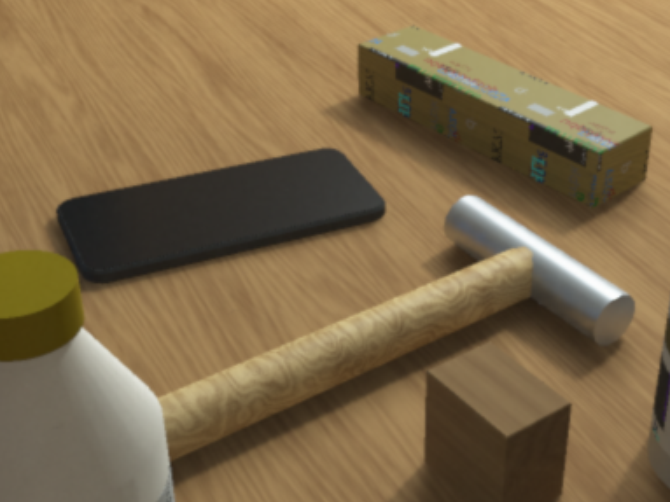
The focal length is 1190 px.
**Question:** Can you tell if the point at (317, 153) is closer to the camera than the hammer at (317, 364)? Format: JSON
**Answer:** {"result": false}

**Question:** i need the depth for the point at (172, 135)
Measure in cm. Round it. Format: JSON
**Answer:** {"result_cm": 73}

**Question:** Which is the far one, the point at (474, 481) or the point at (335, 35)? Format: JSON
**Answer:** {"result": "point at (335, 35)"}

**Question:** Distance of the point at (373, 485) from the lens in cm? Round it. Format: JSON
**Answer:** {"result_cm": 47}

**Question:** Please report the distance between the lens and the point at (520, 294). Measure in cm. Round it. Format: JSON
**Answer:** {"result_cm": 56}

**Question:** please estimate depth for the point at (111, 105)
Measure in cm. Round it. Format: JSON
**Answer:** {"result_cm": 76}

